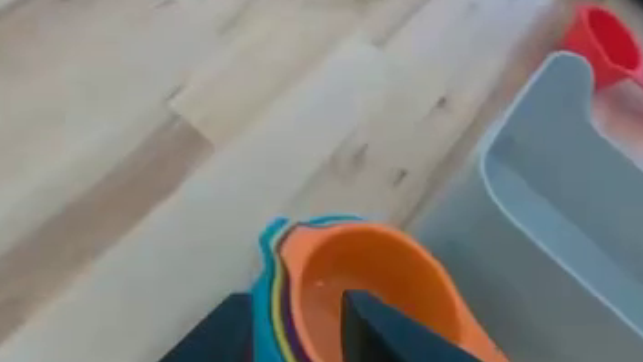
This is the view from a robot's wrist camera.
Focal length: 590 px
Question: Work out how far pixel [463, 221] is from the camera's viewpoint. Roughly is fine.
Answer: About 27 cm from the camera.

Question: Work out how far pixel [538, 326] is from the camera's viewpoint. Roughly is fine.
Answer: About 28 cm from the camera.

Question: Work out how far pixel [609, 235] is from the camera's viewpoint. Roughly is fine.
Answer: About 38 cm from the camera.

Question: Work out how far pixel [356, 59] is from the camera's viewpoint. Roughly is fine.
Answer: About 39 cm from the camera.

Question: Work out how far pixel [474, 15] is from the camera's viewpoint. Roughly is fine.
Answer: About 47 cm from the camera.

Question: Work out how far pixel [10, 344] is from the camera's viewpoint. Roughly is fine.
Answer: About 21 cm from the camera.

